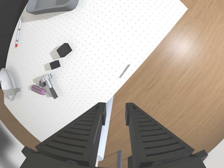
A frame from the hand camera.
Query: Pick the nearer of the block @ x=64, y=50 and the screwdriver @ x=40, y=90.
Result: block
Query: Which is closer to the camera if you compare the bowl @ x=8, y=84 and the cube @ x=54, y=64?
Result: cube
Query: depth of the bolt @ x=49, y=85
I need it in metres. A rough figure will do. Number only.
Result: 0.32
